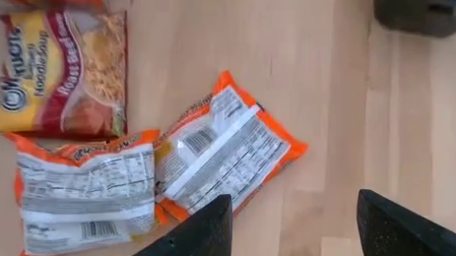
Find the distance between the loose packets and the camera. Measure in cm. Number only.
31.1

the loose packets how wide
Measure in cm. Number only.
14.8

